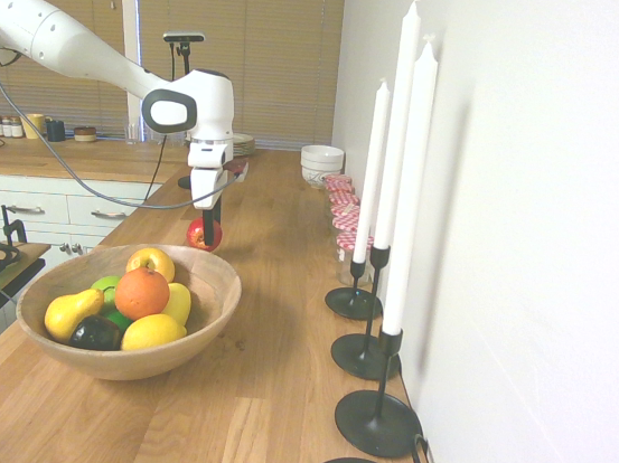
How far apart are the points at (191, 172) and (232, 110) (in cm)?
14.9
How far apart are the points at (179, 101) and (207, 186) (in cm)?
16.6
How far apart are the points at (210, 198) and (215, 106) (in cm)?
17.4
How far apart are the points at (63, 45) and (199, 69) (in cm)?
24.7
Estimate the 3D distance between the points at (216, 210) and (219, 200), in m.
0.03
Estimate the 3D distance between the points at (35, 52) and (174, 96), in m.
0.26
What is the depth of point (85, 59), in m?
0.83
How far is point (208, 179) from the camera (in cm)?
81.8
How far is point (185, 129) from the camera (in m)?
0.84
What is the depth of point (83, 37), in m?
0.82
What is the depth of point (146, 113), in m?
0.83
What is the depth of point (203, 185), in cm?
82.0
